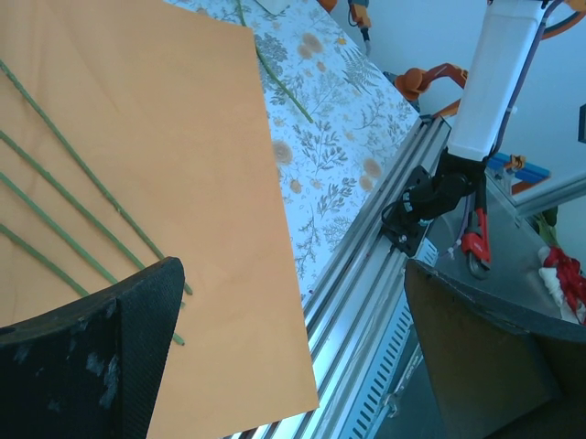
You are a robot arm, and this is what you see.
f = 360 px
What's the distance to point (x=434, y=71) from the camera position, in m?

0.765 m

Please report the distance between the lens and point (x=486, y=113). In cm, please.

45.3 cm

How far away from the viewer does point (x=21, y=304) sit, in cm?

29.5 cm

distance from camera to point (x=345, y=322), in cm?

46.1 cm

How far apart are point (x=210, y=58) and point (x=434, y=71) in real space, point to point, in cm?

50.3 cm

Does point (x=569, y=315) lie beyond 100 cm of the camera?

No

